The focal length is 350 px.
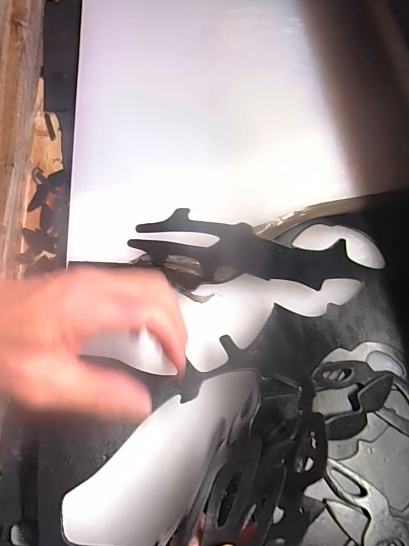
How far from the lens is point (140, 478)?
0.863 ft

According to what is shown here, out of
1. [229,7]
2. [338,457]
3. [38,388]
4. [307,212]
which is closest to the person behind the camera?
[38,388]

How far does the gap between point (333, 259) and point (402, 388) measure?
0.426 feet

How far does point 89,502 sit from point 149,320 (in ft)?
0.49

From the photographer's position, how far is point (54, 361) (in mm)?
189

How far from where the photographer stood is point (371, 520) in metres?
0.27

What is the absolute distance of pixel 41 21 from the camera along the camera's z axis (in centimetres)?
49.0

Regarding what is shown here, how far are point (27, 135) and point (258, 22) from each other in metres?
0.34

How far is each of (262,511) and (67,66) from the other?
0.52 m

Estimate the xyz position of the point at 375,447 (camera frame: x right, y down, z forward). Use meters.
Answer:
(0.145, 0.147, 0.293)

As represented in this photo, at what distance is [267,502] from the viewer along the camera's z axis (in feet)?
0.69

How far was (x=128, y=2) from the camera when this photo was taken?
1.529 feet

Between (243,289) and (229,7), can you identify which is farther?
(229,7)

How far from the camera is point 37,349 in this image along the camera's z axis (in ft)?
0.61

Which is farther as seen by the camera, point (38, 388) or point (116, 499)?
point (116, 499)

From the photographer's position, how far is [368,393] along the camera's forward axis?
0.30 metres

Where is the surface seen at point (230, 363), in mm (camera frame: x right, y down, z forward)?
(21, 73, 279)

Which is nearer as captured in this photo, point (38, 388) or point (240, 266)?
point (38, 388)

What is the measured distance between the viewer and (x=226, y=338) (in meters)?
0.29

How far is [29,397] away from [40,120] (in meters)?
0.37

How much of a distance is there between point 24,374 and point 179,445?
0.488 ft

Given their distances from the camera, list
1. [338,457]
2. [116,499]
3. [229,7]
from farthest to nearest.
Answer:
[229,7] > [338,457] > [116,499]

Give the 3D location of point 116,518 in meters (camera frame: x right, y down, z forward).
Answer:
(-0.062, 0.172, 0.243)
